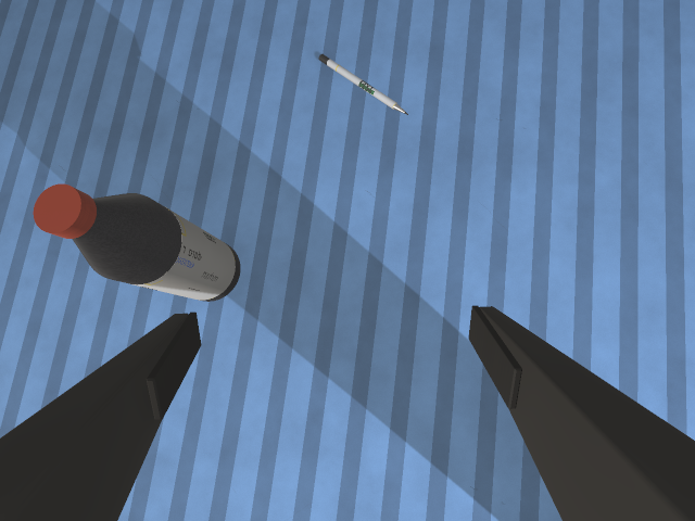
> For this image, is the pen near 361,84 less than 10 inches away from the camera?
no
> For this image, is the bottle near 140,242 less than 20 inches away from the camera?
yes
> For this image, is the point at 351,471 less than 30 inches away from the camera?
yes
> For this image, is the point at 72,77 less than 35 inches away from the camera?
yes
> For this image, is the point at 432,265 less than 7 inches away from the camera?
no
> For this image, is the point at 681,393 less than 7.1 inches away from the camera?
no
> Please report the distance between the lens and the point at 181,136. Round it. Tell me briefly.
Close to 19 inches.
